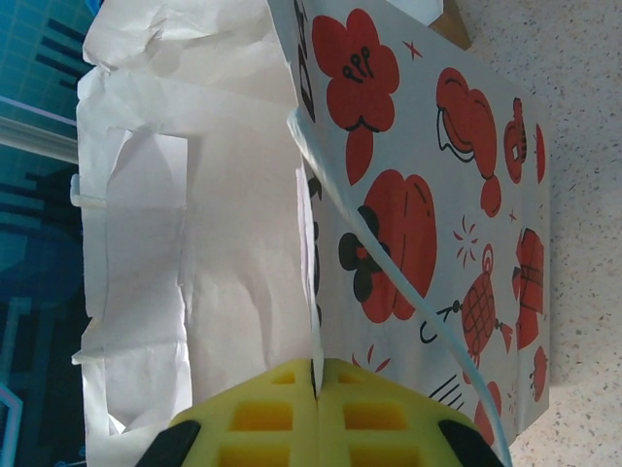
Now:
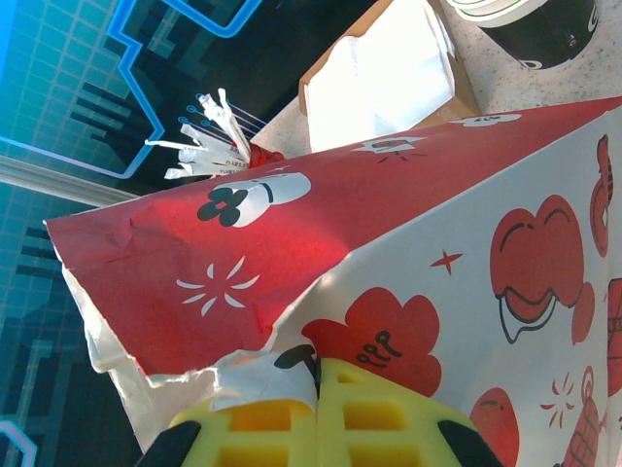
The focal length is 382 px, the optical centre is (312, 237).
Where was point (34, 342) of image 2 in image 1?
[12, 299]
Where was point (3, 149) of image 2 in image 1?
out of view
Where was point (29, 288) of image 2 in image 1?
[2, 244]
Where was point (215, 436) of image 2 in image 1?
on the gripper
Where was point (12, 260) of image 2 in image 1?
out of view
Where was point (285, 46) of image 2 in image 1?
out of view
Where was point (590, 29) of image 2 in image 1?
out of view
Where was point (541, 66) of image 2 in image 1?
out of view
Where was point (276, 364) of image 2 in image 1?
moved
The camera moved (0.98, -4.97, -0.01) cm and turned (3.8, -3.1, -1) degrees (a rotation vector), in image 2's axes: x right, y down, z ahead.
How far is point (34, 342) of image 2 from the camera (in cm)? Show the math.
Same point in image 1: (12, 299)
Lens distortion: small
Corrected for the turn = (12, 299) rotated by (-3.8, 3.1, 1) degrees = (39, 317)
Disparity in y = 317 - 342 = -25 px
Pixels from centre = 317 - 237 = 80 px
Depth = (focal length · move down - pixels from centre · move ahead) / disparity = (382 · (-4.97) - 80 · (-0.01)) / (-25) = (-1898.54 - (-0.8)) / (-25) = -1897.74 / (-25) = 75.9 cm
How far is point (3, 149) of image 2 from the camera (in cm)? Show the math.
Same point in image 1: out of view, so can't triangulate
Estimated depth ≈ 78.6 cm
